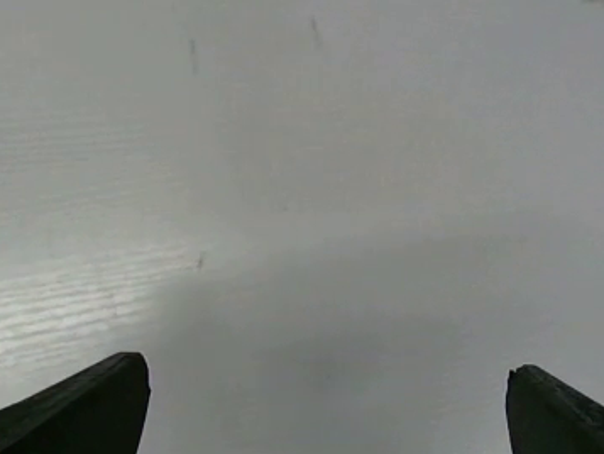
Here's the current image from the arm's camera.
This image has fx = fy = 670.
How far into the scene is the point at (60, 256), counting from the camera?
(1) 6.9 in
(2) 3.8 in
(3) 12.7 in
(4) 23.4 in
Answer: 3
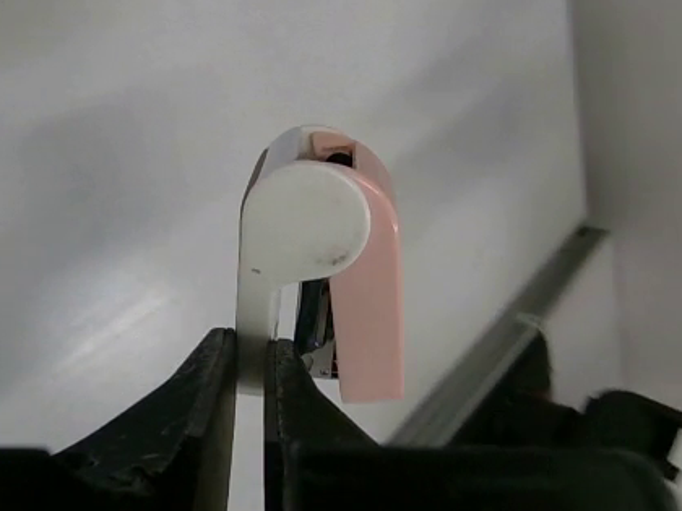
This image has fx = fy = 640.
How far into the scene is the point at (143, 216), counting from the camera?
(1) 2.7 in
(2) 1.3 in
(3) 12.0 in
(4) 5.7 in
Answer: 3
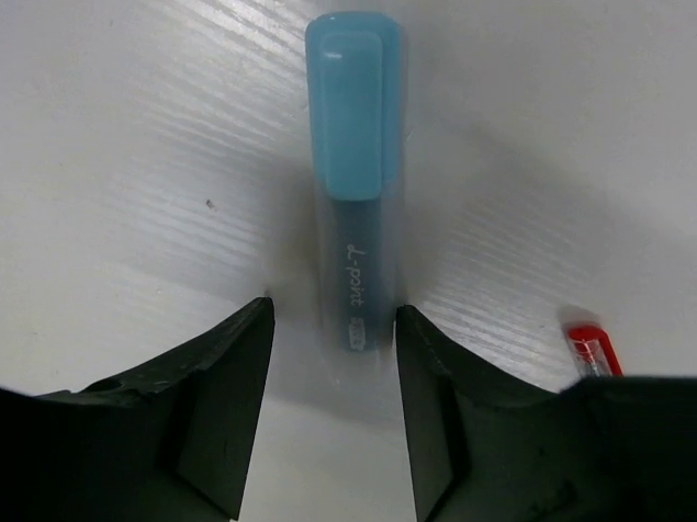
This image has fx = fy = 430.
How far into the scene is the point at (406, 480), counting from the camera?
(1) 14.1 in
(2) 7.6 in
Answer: 2
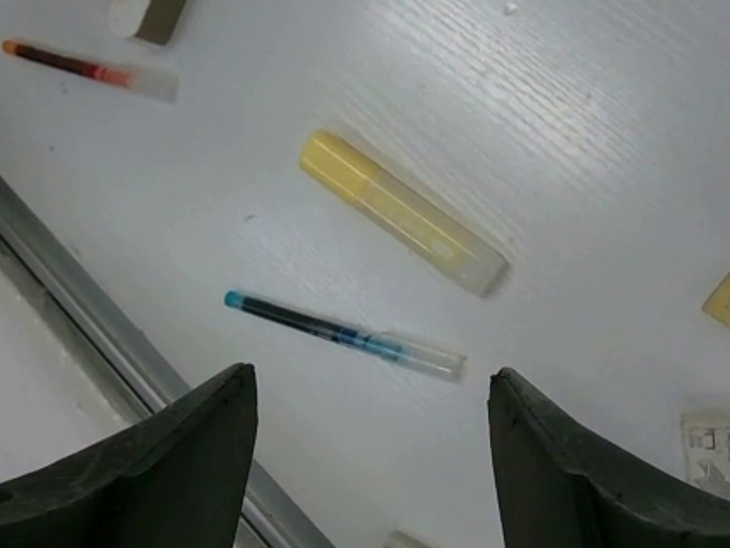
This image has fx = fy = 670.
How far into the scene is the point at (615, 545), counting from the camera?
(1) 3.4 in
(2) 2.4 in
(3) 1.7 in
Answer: 2
